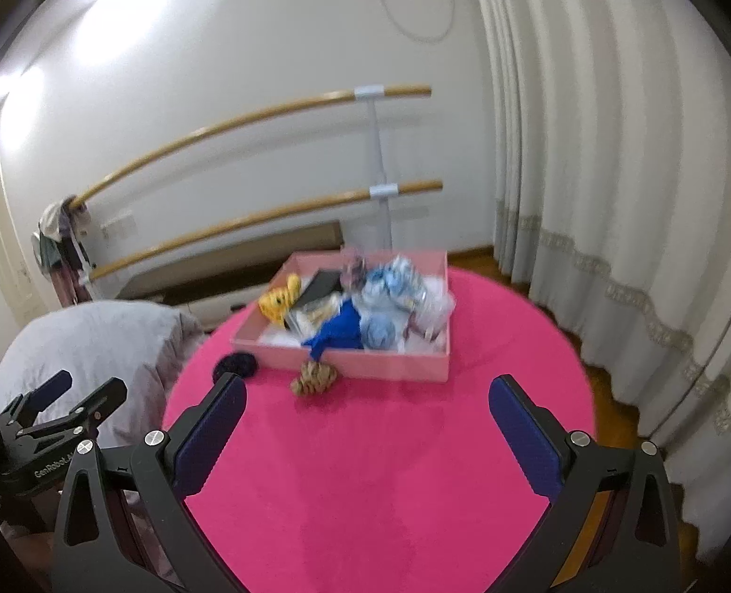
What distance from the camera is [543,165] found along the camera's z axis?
3.430ft

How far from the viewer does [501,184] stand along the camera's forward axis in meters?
1.416

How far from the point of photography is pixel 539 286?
1.291 meters

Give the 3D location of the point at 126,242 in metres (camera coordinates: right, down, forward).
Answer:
(-1.577, -0.356, 1.416)

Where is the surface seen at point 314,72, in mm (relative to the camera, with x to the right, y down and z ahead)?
(-250, -1098, 1098)

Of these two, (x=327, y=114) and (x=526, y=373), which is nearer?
(x=526, y=373)

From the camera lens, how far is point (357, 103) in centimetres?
123.6

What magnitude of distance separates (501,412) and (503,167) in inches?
62.74

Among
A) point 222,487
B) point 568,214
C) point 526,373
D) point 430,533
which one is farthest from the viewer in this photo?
point 568,214

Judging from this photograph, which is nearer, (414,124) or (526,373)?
(526,373)

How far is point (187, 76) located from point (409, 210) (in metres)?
1.488

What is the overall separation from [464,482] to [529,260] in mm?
1449

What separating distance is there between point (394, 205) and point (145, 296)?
1550mm

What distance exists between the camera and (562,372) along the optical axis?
293 millimetres

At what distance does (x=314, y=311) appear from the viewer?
15.54 inches

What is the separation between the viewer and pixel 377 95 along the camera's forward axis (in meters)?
1.023

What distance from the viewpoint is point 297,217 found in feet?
5.092

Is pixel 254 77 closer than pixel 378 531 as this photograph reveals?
No

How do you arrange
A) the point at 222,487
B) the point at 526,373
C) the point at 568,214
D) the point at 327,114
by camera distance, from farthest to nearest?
the point at 327,114, the point at 568,214, the point at 526,373, the point at 222,487

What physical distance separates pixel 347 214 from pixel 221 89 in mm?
1007

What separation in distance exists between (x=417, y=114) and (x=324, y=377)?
1.464m

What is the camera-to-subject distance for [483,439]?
251mm

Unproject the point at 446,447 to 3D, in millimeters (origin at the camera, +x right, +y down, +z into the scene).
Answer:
(80, 150, 253)
